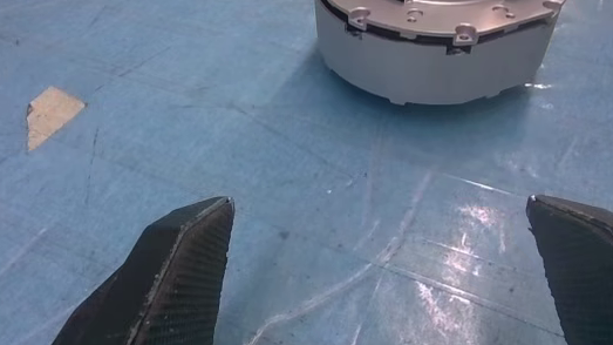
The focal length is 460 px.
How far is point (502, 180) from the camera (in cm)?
15.6
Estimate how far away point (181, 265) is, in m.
0.07
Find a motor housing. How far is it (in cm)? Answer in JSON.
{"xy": [423, 65], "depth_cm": 15.3}
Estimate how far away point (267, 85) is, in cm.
19.5
